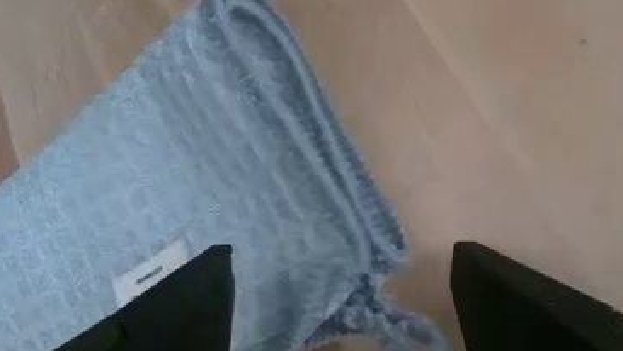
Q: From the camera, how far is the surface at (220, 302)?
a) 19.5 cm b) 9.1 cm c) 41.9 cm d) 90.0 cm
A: b) 9.1 cm
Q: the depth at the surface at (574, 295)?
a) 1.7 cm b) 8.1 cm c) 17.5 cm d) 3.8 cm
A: b) 8.1 cm
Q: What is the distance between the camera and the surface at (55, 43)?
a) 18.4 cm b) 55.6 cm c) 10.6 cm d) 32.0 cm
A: a) 18.4 cm
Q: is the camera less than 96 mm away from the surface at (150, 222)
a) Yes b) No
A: b) No
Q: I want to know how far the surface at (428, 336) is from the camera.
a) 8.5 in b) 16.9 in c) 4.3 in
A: c) 4.3 in
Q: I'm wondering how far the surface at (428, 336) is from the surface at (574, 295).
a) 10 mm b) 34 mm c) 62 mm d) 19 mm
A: b) 34 mm
